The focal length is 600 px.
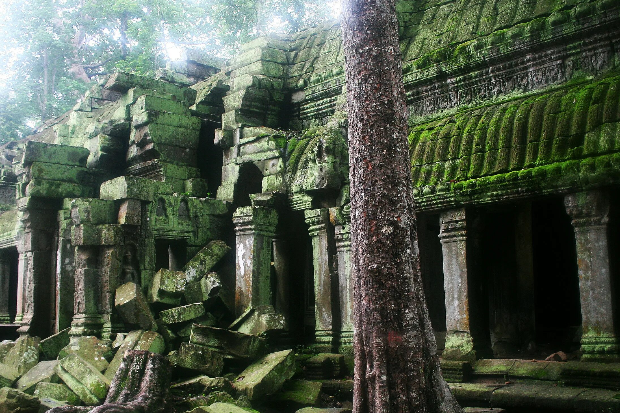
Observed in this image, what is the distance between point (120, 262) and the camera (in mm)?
8041

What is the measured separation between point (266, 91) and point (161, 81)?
7.18ft

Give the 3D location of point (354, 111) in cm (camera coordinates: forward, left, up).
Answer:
(476, -35, 75)

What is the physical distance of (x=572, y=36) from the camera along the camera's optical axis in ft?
22.4

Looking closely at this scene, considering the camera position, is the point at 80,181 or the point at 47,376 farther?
the point at 80,181

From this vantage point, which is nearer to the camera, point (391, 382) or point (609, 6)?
point (391, 382)

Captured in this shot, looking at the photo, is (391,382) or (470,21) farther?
(470,21)

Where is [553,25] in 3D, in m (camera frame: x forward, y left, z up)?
(6.94, -2.78, 2.06)

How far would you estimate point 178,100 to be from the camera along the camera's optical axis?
10.2 m

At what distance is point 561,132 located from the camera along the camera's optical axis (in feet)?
19.9

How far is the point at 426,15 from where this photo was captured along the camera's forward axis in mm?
8901

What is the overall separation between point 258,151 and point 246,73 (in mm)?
1822

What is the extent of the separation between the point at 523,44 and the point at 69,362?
6393 millimetres

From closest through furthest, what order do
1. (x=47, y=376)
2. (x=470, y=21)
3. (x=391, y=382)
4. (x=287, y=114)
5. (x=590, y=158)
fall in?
(x=391, y=382) < (x=590, y=158) < (x=47, y=376) < (x=470, y=21) < (x=287, y=114)

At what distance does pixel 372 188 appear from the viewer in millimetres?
4534

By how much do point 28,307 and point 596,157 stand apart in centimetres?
880

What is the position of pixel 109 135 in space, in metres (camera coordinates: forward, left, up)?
(10.58, 3.52, 1.25)

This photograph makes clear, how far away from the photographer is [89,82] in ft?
82.2

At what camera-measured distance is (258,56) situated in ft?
32.6

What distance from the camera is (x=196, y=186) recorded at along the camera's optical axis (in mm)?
9724

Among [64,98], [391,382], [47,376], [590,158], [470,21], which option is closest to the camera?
[391,382]

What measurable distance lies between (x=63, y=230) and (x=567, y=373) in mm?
7858

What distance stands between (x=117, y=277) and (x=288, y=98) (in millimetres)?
3983
